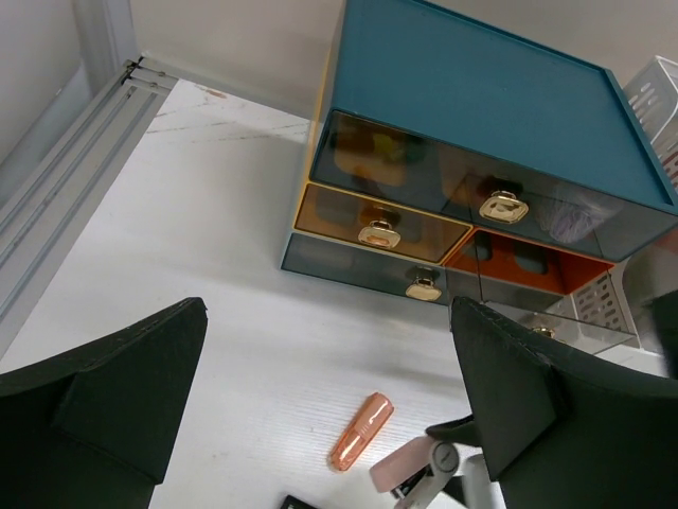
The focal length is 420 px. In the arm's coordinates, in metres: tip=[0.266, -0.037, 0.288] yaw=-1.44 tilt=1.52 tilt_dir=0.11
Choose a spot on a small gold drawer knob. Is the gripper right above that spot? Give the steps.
Small gold drawer knob: pixel (502, 207)
Going straight down, the gripper lands at: (246, 456)
Offset right in the picture: about 0.173 m
Offset up in the picture: about 0.168 m
Picture right, in the arm's axes = (cos(yaw), sin(yaw)) = (cos(-1.44), sin(-1.44)) = (0.130, -0.991)
Picture up, in the arm's axes = (-sin(yaw), cos(yaw)) = (0.991, 0.130)
Move = offset right * picture right + offset up * picture up = 0.173 * (0.130, -0.991) + 0.168 * (0.991, 0.130) = (0.189, -0.150) m
Goal = tip + move = (0.266, -0.037) + (0.189, -0.150) = (0.455, -0.187) m
Distance to move = sqrt(0.189^2 + (-0.150)^2) = 0.241 m
Lined up (within 0.02 m)? 0.241 >= 0.02, so no
